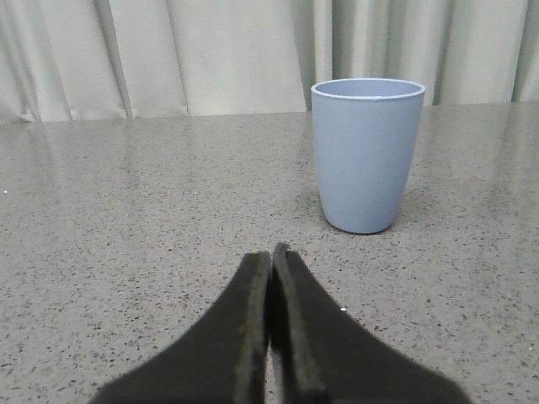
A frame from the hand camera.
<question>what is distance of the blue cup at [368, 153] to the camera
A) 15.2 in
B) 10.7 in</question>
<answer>B</answer>
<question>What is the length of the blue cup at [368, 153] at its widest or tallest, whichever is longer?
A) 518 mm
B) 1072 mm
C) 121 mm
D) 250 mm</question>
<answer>C</answer>
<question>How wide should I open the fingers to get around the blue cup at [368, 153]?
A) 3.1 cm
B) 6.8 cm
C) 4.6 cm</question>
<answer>B</answer>
